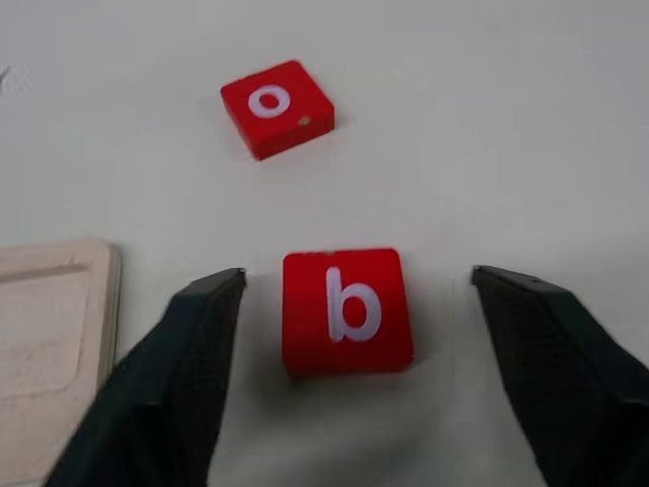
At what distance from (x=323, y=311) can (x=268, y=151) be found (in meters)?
0.061

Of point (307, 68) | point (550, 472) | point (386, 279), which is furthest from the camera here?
point (307, 68)

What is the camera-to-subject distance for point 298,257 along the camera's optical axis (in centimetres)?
10.4

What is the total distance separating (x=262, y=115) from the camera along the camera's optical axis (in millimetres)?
129

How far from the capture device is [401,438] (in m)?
0.095

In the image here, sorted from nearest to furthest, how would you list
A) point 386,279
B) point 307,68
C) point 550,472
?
point 550,472, point 386,279, point 307,68

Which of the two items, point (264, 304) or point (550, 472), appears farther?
point (264, 304)

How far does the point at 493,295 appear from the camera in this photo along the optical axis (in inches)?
3.52

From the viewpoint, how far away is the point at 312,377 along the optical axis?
102 millimetres

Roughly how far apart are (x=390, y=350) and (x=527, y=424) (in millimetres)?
31

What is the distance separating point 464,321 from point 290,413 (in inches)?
2.03

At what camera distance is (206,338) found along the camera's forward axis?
0.233ft

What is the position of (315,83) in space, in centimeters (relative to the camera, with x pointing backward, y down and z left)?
(-13.7, -5.4, 0.1)

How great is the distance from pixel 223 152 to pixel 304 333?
0.240 ft

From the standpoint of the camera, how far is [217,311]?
3.05 inches

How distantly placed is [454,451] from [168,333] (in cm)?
7.1

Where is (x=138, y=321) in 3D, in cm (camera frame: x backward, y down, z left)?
(-11.0, 2.2, 5.0)

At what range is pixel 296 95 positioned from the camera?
5.25 inches

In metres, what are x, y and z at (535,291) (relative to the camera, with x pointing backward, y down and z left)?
(-0.076, 0.009, -0.042)

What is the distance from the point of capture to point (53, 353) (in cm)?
10.3

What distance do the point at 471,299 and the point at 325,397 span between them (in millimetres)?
47

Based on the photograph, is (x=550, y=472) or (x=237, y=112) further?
(x=237, y=112)

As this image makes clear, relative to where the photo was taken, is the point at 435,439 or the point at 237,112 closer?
the point at 435,439
